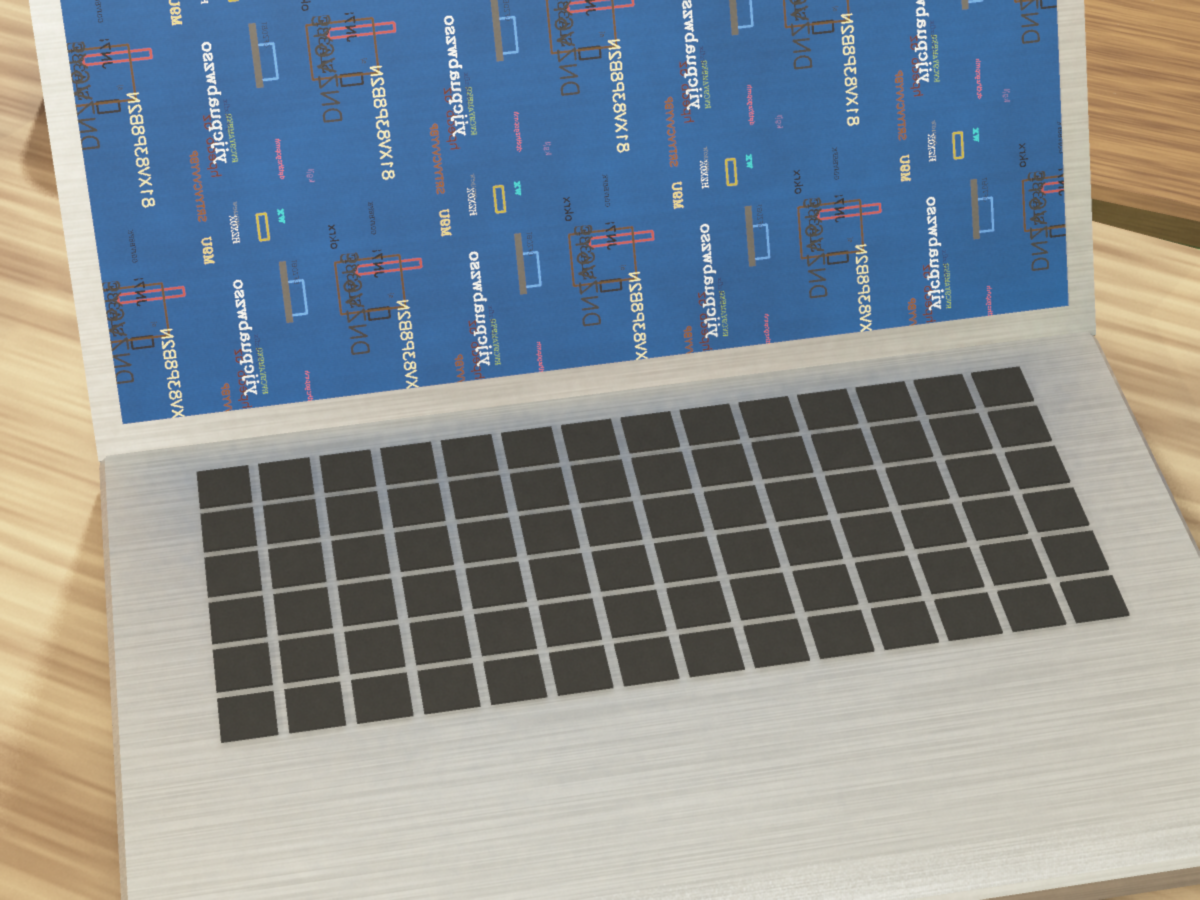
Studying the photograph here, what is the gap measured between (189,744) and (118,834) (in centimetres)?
3.4

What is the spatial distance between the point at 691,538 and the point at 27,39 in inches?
14.96

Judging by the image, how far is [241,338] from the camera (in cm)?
81.4

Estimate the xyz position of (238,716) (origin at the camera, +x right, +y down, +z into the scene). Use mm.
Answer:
(-101, 75, 737)

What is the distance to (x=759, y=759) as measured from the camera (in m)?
0.725

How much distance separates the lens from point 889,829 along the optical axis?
70.6 centimetres

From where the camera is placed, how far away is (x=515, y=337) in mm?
827

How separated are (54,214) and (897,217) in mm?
302

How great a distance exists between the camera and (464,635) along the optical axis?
2.490ft

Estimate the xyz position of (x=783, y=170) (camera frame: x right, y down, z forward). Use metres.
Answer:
(0.058, -0.088, 0.825)

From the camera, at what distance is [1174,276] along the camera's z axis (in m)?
0.894

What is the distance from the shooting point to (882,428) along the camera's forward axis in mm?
821

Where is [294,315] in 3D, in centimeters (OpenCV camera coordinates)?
(-9.5, -4.2, 81.5)

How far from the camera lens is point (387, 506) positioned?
800 mm

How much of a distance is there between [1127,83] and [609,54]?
0.849m

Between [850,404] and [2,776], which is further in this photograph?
[850,404]

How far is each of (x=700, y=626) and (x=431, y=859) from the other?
0.368 ft

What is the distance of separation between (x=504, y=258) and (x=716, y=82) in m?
0.085

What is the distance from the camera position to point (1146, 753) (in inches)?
28.51

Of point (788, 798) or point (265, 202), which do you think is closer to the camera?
point (788, 798)

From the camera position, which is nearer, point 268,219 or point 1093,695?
point 1093,695
